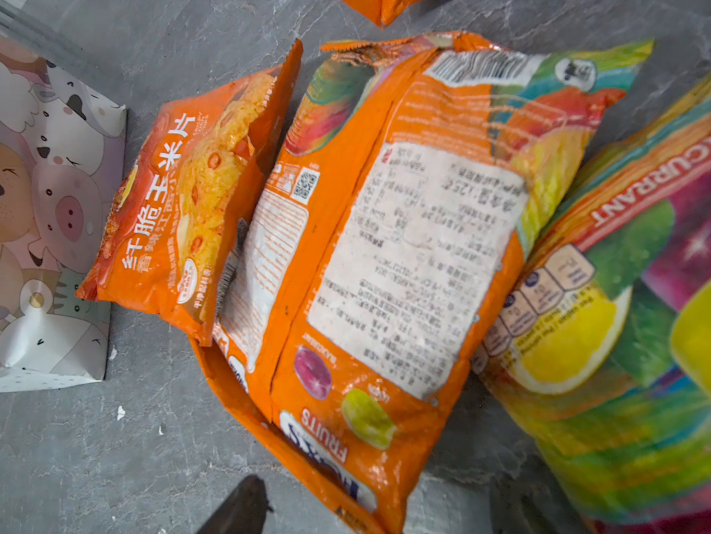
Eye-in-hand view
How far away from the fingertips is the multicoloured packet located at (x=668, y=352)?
It's 7.5 centimetres.
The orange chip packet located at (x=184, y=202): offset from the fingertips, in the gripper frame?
Go 9.1 centimetres to the left, 4.7 centimetres up and 11.4 centimetres forward.
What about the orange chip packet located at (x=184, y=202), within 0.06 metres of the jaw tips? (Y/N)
N
